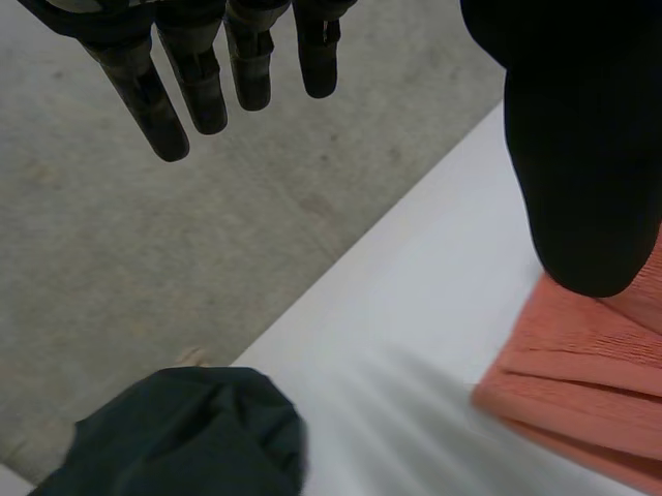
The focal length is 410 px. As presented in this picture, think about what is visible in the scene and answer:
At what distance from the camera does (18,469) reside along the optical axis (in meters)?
0.586

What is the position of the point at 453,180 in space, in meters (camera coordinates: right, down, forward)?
(0.193, -0.114, 0.645)

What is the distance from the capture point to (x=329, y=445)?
0.342m

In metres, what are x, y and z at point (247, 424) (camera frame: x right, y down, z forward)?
(-0.070, 0.144, 0.338)

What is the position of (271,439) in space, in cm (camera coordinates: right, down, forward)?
(-4.8, 15.0, 32.2)

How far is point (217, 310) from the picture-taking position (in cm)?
66.7

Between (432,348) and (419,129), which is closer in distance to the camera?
(432,348)

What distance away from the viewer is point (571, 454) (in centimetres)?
21.3

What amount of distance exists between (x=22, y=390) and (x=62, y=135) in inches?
14.65

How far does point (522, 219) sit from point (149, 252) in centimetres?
52.3

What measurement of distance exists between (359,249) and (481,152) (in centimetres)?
25.6

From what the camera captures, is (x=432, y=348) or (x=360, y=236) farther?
(x=360, y=236)

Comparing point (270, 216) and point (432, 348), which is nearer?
point (432, 348)

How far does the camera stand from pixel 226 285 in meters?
0.669

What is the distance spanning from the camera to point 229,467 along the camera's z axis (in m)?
0.271

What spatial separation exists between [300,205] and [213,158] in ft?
0.526

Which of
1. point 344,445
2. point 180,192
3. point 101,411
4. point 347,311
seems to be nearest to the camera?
point 344,445

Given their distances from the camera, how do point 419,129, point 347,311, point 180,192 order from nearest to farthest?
point 347,311, point 180,192, point 419,129

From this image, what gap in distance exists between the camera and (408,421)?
1.001 feet

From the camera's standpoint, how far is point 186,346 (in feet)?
2.147

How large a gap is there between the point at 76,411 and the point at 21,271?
0.224 metres

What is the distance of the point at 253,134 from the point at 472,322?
47.9 cm

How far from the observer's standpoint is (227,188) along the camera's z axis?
2.160 ft
